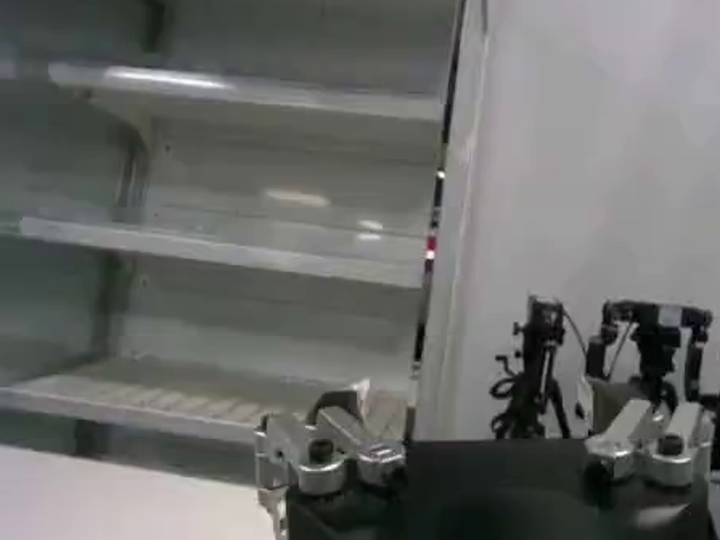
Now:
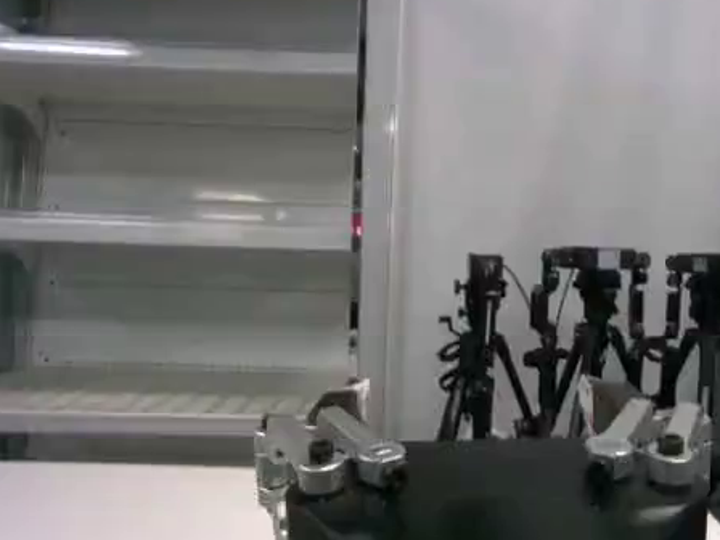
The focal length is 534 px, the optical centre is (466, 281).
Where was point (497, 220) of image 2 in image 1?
[560, 262]
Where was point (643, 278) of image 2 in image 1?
[703, 336]
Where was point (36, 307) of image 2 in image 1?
[130, 305]
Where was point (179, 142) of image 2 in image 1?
[269, 164]
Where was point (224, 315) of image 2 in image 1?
[292, 330]
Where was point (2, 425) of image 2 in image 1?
[94, 414]
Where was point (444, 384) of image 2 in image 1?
[494, 427]
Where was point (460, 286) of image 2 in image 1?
[519, 329]
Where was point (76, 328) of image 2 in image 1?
[160, 327]
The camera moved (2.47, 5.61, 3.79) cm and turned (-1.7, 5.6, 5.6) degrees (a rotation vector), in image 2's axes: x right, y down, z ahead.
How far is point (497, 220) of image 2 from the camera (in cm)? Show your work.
Same point in image 1: (560, 262)
Lens distortion: small
Corrected for the turn = (560, 262) rotated by (1.7, -5.6, -5.6) degrees = (504, 240)
Parallax in y = 240 − 220 = 20 px
Pixels from centre = 240 − 281 = -41 px
Depth = (focal length × move down − pixels from centre × move ahead) / parallax = (534 × 5.61 − (-41) × 3.79) / 20 = (2995.74 − (-155.39)) / 20 = 3151.13 / 20 = 157.6 cm
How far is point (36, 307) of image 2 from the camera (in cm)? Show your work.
Same point in image 1: (130, 305)
Lens distortion: small
Corrected for the turn = (130, 305) rotated by (1.7, -5.6, -5.6) degrees = (56, 328)
Parallax in y = 328 − 307 = 21 px
Pixels from centre = 328 − 281 = 47 px
Depth = (focal length × move down − pixels from centre × move ahead) / parallax = (534 × 5.61 − 47 × 3.79) / 21 = (2995.74 − 178.13) / 21 = 2817.61 / 21 = 134.2 cm
